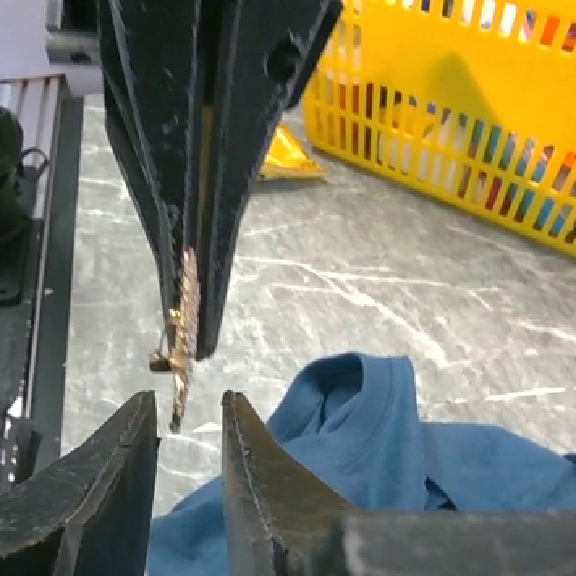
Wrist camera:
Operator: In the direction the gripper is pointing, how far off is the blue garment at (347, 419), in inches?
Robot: 4.8 inches.
